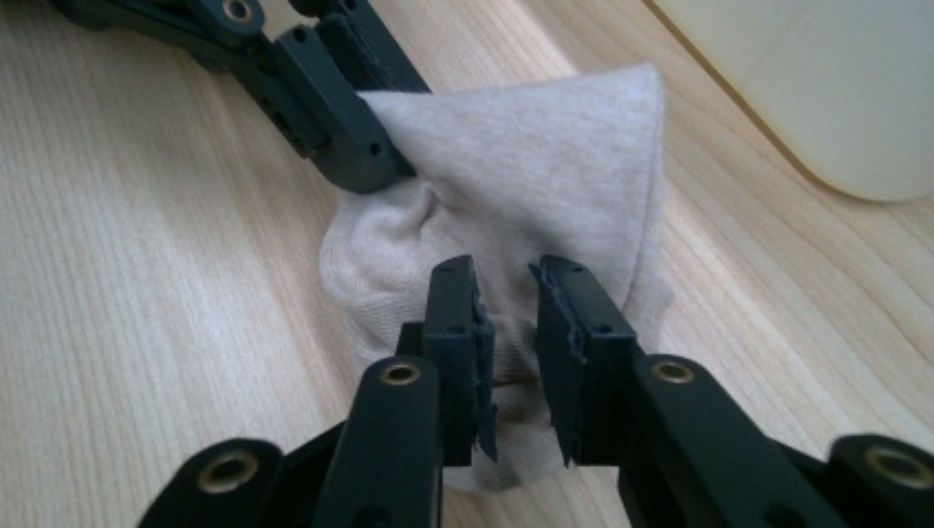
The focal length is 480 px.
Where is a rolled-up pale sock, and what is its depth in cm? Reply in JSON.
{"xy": [534, 157], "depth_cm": 8.5}
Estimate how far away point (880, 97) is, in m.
0.121
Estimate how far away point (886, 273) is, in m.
0.138
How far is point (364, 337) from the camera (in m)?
0.102
